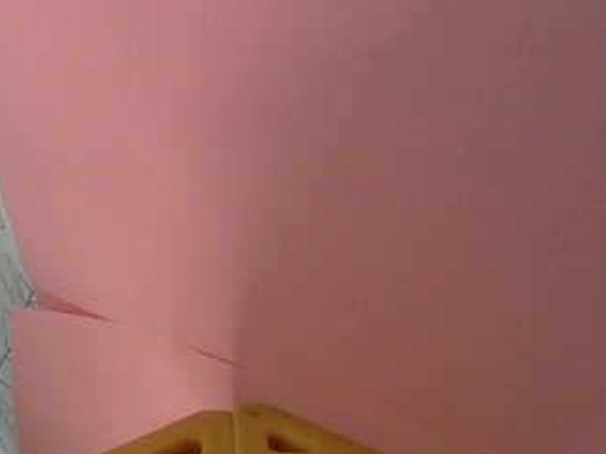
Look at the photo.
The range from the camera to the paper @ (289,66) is 66 mm.
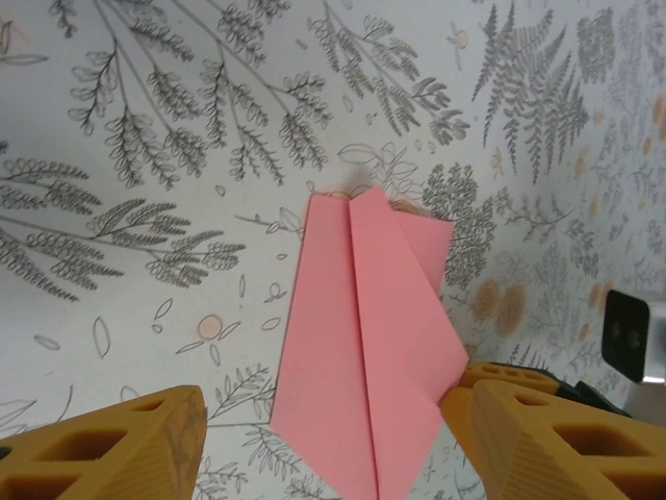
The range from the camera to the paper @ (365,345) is 197 mm.
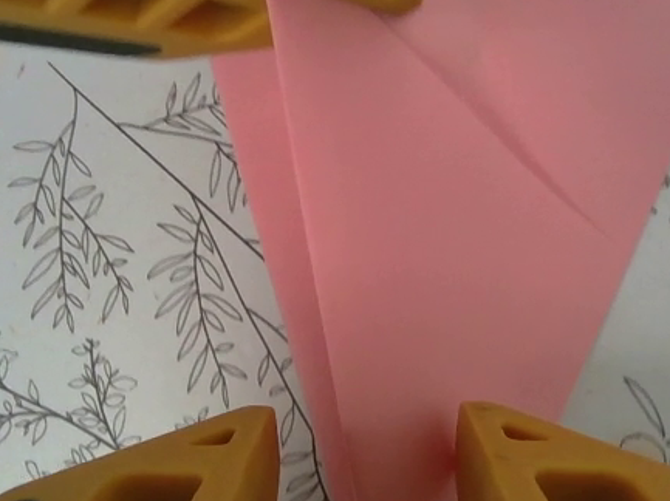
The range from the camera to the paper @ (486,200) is 109 mm.
